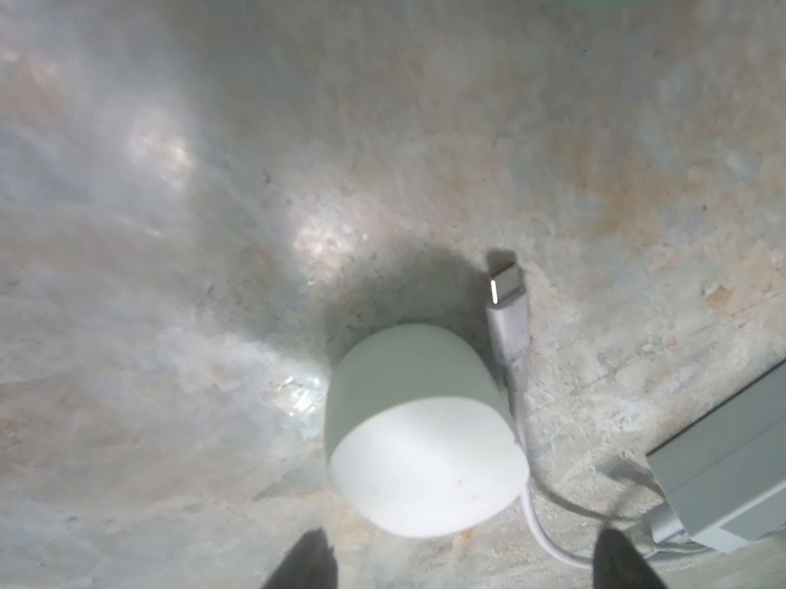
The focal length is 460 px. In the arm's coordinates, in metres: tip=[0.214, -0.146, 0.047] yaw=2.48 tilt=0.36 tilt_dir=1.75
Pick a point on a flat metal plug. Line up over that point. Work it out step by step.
Flat metal plug: pixel (506, 293)
Spot straight below the gripper: (442, 476)
Gap right in the picture ~ 0.022 m
Gap up in the picture ~ 0.029 m
Picture right, in the arm's axes = (cos(yaw), sin(yaw)) = (cos(2.48), sin(2.48)) = (-0.789, 0.614)
Picture up, in the arm's axes = (-sin(yaw), cos(yaw)) = (-0.614, -0.789)
Move = gap right * picture right + gap up * picture up = 0.022 * (-0.789, 0.614) + 0.029 * (-0.614, -0.789) = (-0.035, -0.009) m
Goal = tip + move = (0.214, -0.146) + (-0.035, -0.009) = (0.179, -0.155) m
Distance to move = sqrt((-0.035)**2 + (-0.009)**2) = 0.036 m
Lined up to begin with (within 0.02 m)? 0.036 >= 0.02, so no
